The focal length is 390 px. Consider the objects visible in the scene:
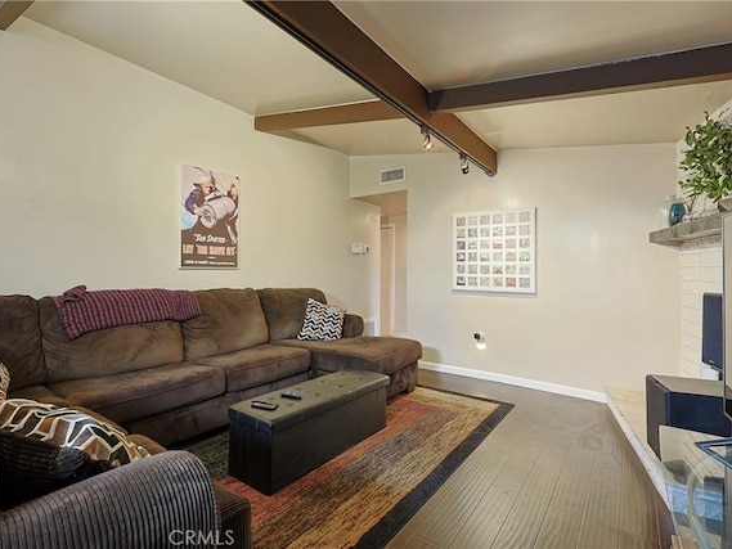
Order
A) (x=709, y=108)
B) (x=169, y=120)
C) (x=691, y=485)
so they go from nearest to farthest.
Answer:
(x=691, y=485) < (x=709, y=108) < (x=169, y=120)

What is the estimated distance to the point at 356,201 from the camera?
5.43 m

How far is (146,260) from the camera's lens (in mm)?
3140

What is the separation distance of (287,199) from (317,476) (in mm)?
3033

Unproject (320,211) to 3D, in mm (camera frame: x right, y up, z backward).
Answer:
(-569, 794, -4848)

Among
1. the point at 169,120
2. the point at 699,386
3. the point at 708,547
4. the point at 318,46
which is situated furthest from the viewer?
the point at 169,120

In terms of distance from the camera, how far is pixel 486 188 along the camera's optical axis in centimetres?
425

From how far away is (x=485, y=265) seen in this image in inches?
167

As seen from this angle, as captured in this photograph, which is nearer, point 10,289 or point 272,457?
point 272,457

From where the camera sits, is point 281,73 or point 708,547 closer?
point 708,547

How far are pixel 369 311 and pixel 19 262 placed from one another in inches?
158

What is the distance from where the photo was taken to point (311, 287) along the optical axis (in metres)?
4.73

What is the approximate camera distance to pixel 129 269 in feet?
9.96

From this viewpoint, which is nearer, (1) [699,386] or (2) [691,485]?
(2) [691,485]

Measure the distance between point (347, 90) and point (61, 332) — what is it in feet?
8.57

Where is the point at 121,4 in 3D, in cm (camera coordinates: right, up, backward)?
(-139, 153, -218)

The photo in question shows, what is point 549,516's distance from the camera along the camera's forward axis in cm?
188

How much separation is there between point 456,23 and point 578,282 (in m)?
2.77

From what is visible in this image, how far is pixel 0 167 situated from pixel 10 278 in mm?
688

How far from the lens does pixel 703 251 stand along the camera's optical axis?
2.84 meters

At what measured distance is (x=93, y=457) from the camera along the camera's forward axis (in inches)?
38.1

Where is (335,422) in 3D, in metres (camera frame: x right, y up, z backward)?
(-0.19, -0.91, -2.37)

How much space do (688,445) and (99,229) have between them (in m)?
3.81
